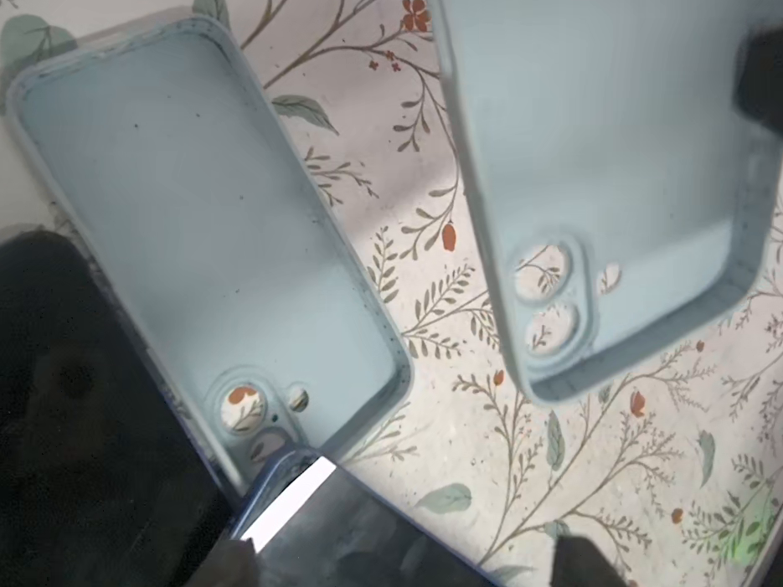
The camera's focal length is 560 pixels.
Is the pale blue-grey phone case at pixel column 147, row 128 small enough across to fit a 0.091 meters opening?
Yes.
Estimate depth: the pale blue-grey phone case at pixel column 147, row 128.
0.183 meters.
